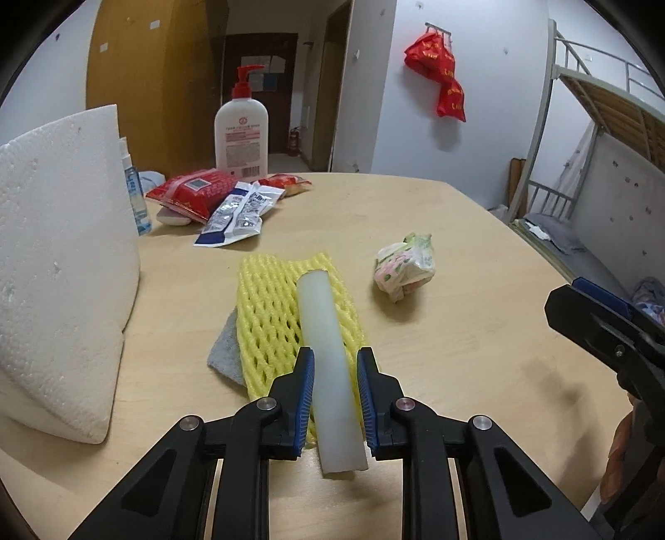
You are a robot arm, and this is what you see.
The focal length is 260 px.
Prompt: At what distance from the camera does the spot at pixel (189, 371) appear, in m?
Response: approximately 0.140 m

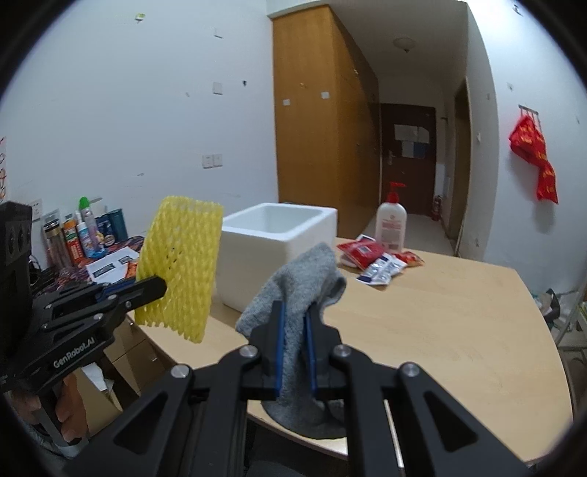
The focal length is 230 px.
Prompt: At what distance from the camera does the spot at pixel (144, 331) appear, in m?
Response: approximately 0.334 m

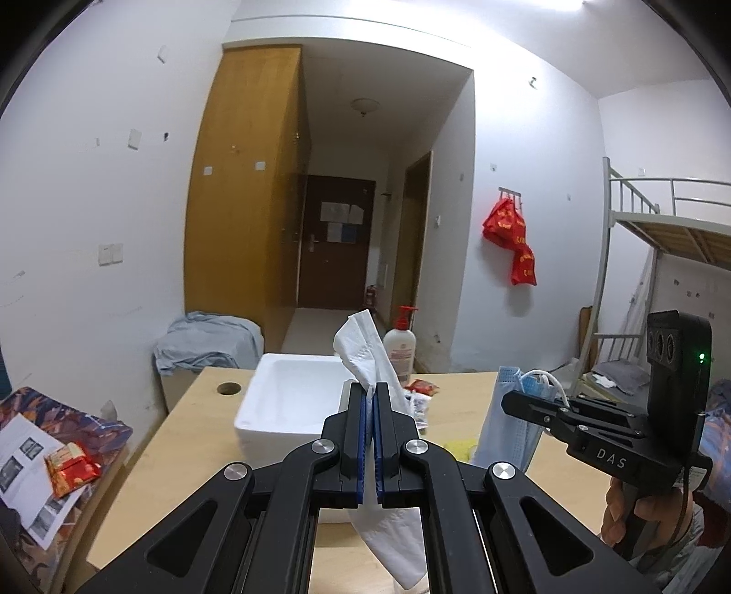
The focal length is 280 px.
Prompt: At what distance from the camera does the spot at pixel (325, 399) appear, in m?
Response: approximately 0.411 m

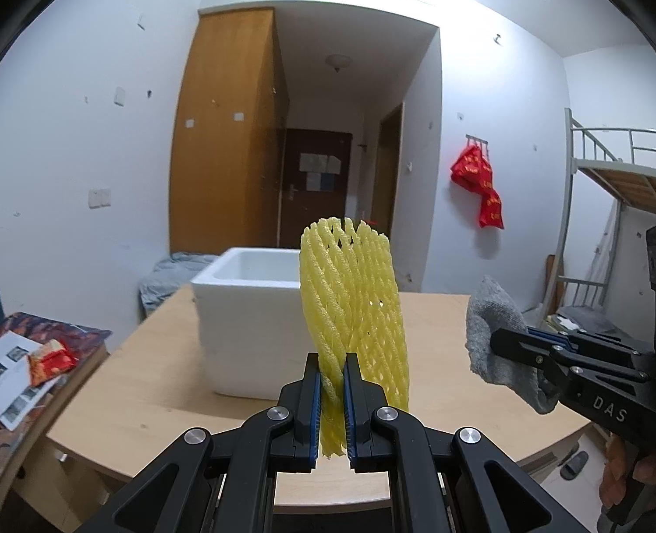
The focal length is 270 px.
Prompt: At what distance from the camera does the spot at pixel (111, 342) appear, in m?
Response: approximately 1.005 m

